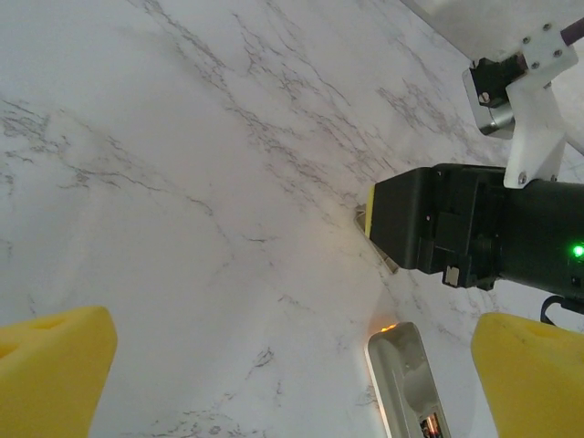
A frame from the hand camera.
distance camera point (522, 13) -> about 18.4 inches
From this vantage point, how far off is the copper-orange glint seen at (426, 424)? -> about 9.2 inches
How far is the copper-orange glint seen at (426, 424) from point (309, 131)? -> about 8.8 inches
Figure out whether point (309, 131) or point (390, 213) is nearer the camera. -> point (390, 213)
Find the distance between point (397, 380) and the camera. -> about 9.1 inches
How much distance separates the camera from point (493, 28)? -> about 19.3 inches
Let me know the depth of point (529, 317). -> about 15.2 inches
